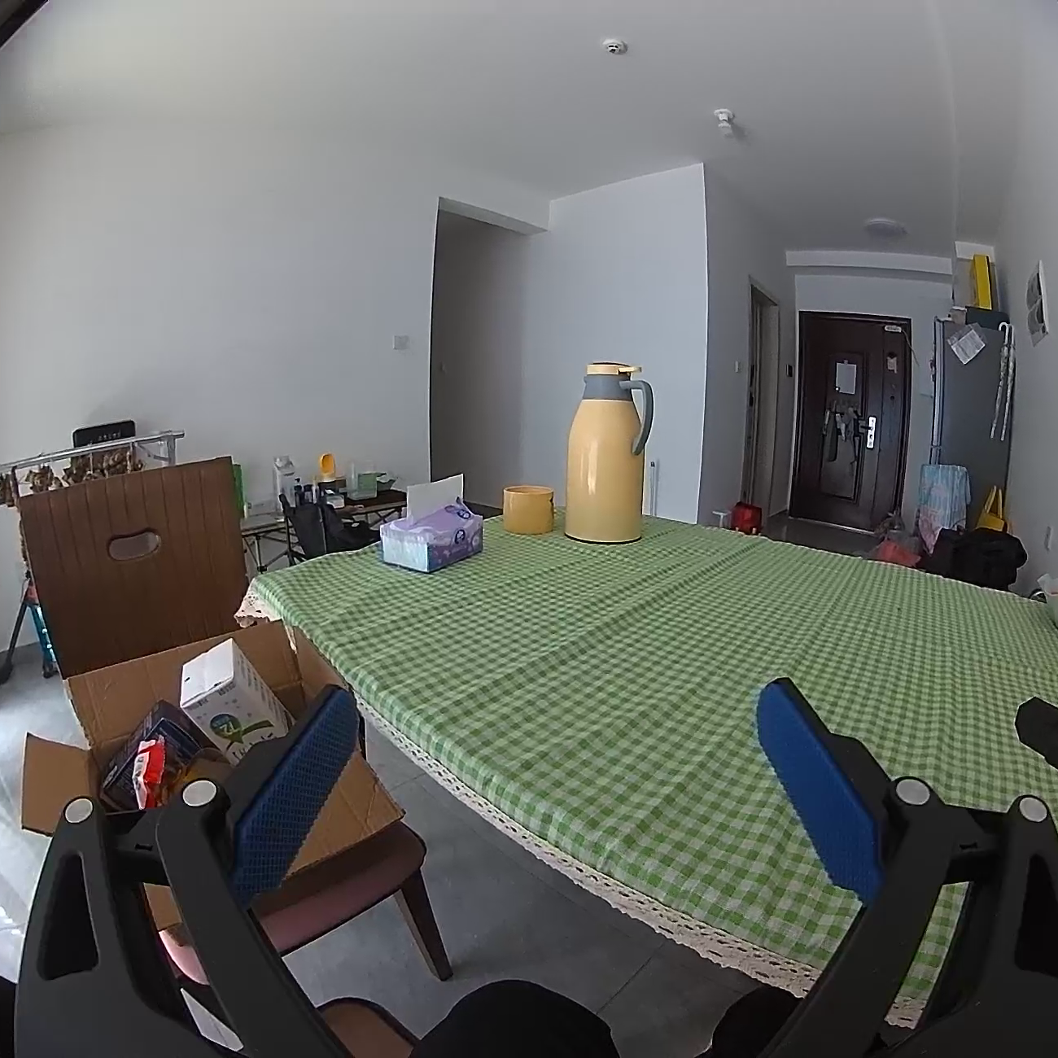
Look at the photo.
From the viewpoint of this photo, the cardboard box @ x=137, y=560 is 57cm away.
At full length, the tissue box @ x=431, y=541 measures close to 16cm.
The estimated distance from the white carton @ x=228, y=699 to the yellow cup @ x=526, y=504 is 63cm.
